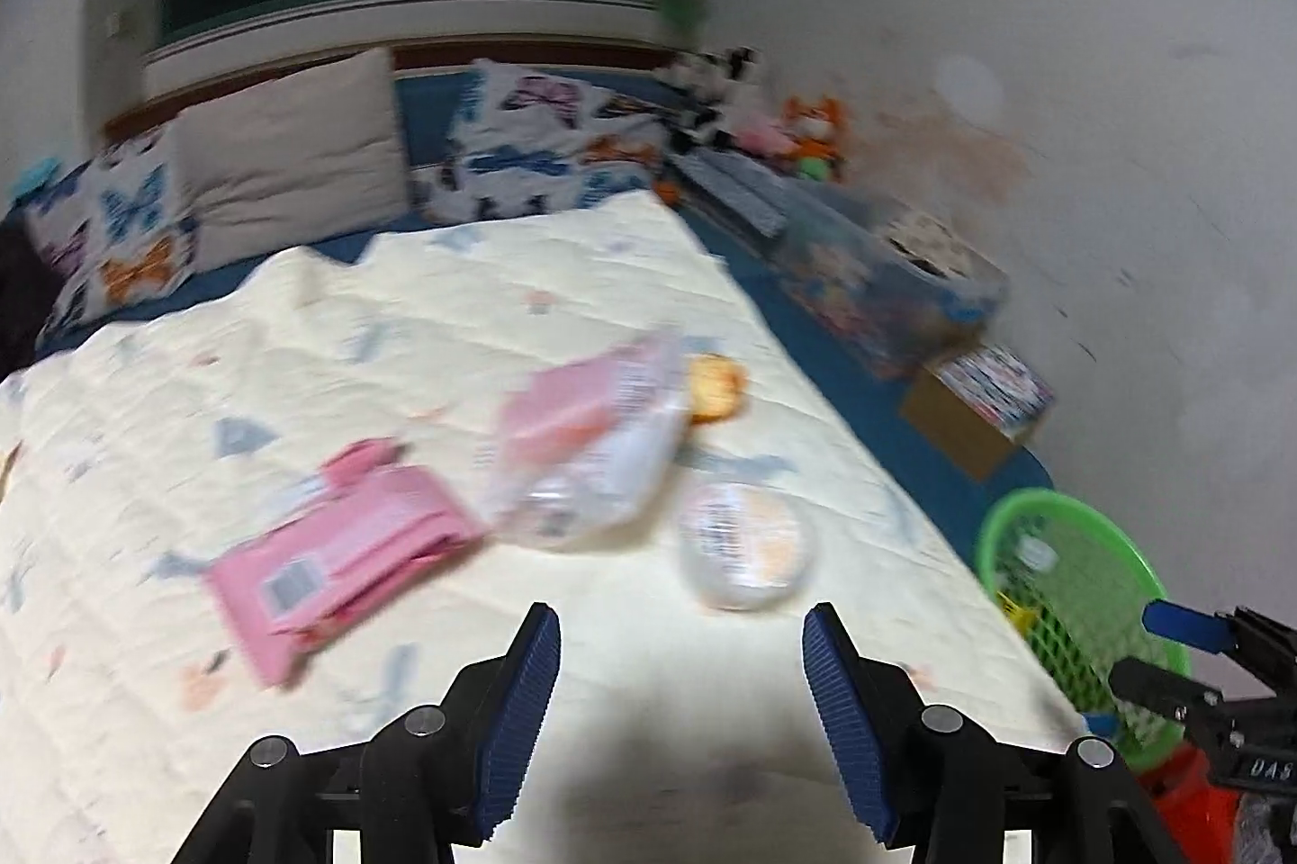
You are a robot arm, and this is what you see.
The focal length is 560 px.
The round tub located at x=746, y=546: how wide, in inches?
2.4 inches
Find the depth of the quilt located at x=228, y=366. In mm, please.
291 millimetres
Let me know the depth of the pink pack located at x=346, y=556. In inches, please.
8.0 inches
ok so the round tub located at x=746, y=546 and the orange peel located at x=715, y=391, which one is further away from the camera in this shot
the orange peel
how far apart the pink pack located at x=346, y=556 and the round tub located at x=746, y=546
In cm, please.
17.6 centimetres
